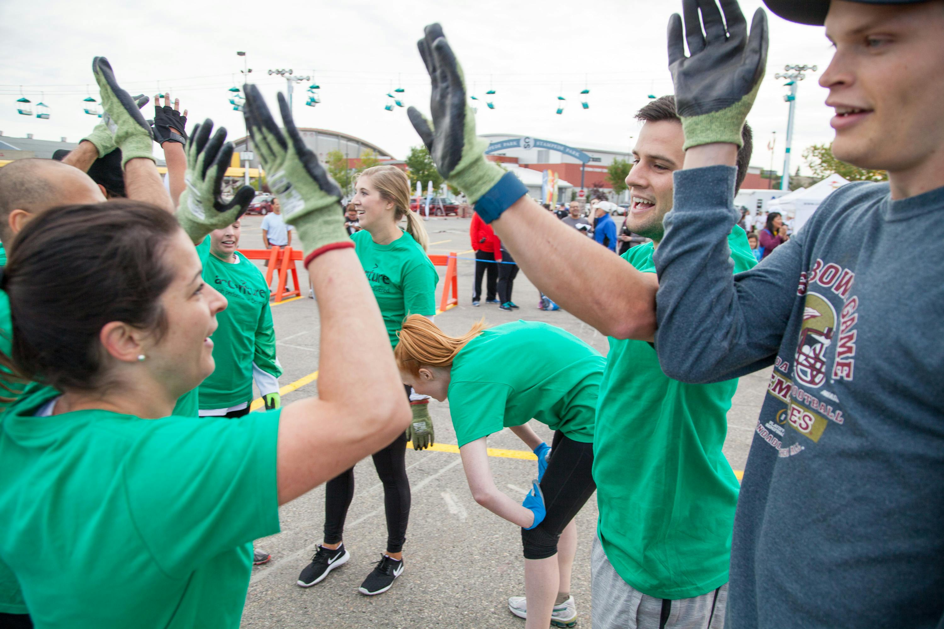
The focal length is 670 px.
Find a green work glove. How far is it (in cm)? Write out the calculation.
Pixel: (452, 122)
Edges: (426, 27), (475, 201)
Span in pixels = √((475 − 426)² + (201 − 27)²) = 181 px
Real span ≈ 26.4 cm
Distance = focal length × real span / span in pixels = 670 × 26.4 / 181 = 97.7 cm
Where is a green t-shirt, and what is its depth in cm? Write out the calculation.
Pixel: (664, 464)
Edges: (649, 243), (666, 597)
Span in pixels = √((666 − 649)² + (597 − 243)²) = 354 px
Real span ≈ 71.8 cm
Distance = focal length × real span / span in pixels = 670 × 71.8 / 354 = 135.9 cm
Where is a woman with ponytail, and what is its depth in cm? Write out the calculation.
Pixel: (396, 302)
Edges: (365, 592), (399, 170)
Span in pixels = √((399 − 365)² + (592 − 170)²) = 423 px
Real span ≈ 164.4 cm
Distance = focal length × real span / span in pixels = 670 × 164.4 / 423 = 260.4 cm
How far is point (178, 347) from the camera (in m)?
1.030
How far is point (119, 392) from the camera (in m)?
1.024
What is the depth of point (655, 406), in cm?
135.0
